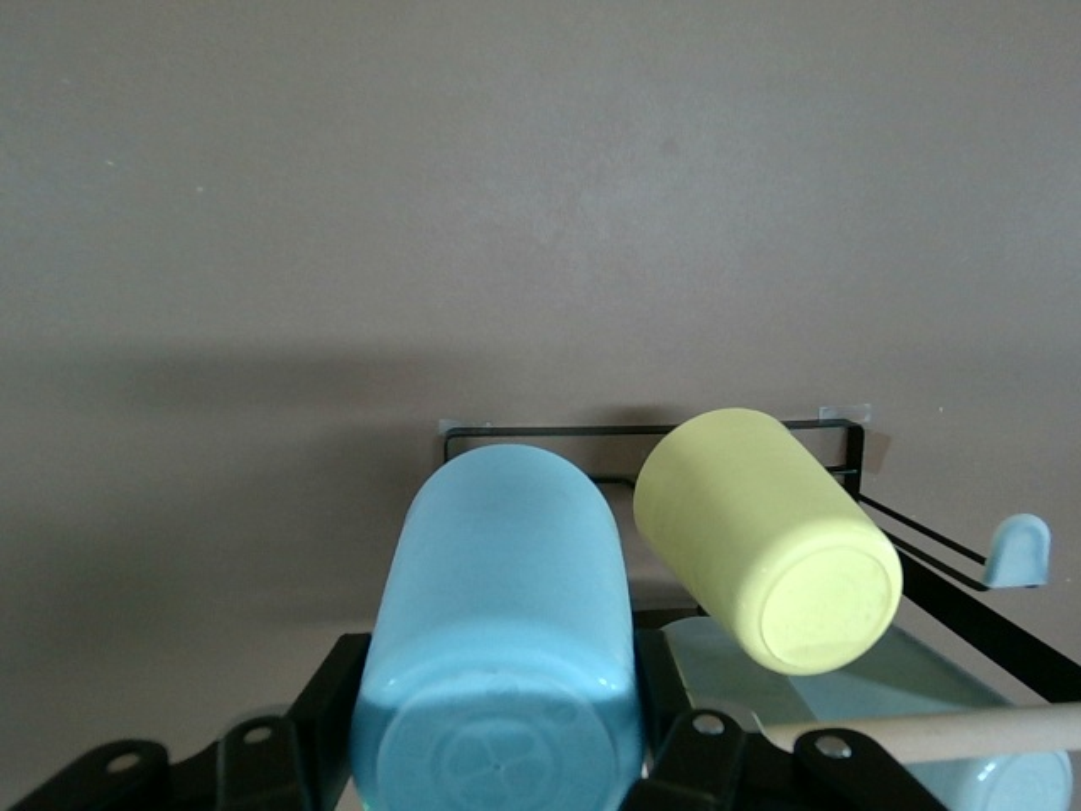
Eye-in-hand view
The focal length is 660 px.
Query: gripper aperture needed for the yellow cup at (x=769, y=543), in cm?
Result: The span of the yellow cup at (x=769, y=543) from edge to edge is 6.5 centimetres.
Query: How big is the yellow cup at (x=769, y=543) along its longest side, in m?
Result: The longest side of the yellow cup at (x=769, y=543) is approximately 0.105 metres.
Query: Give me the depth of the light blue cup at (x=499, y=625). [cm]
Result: The camera sees the light blue cup at (x=499, y=625) at a depth of 12.4 centimetres.
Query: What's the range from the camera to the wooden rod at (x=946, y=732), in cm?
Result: The range from the camera to the wooden rod at (x=946, y=732) is 20.2 centimetres.
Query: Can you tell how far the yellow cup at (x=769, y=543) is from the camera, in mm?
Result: The depth of the yellow cup at (x=769, y=543) is 211 millimetres.
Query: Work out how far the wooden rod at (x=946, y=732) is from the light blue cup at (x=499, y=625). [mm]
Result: The real-world distance between the wooden rod at (x=946, y=732) and the light blue cup at (x=499, y=625) is approximately 166 millimetres.
